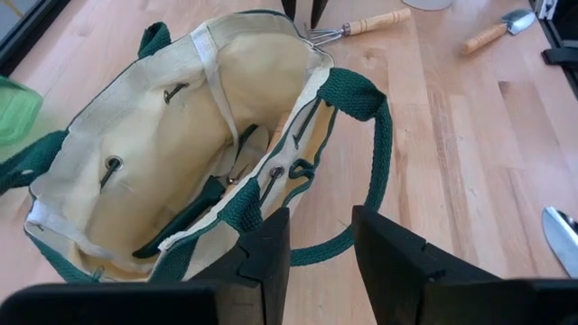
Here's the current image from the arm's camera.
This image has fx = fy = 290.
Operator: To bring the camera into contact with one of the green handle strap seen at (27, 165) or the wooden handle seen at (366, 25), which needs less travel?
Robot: The green handle strap
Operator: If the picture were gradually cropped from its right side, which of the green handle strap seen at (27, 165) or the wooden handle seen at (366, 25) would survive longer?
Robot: The green handle strap
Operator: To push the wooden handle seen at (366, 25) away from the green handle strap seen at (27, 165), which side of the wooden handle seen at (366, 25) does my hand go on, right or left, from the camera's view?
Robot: Left
